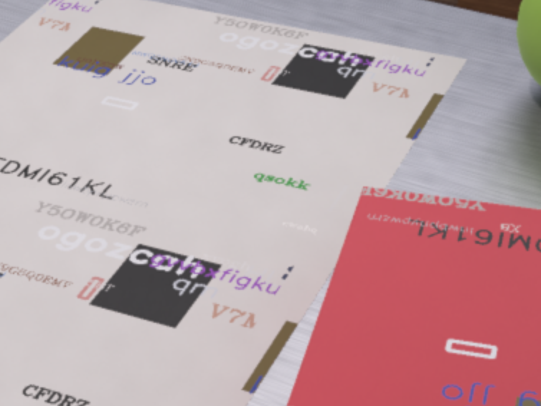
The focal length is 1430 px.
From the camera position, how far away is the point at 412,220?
498 millimetres

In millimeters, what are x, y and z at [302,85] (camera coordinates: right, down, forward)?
(14, -53, 648)

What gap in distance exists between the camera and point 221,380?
1.589ft

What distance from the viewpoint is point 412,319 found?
0.454 m

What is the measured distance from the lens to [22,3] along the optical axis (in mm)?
717

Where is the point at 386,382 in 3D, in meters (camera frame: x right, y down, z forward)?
(0.035, 0.054, 0.429)

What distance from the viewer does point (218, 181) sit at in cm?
58.4

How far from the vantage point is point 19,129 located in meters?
0.618

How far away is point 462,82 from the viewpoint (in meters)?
0.649

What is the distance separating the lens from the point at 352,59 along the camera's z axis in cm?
66.7

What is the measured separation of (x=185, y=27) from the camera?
694mm

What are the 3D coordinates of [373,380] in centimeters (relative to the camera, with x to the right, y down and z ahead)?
(3.1, 5.3, 43.0)
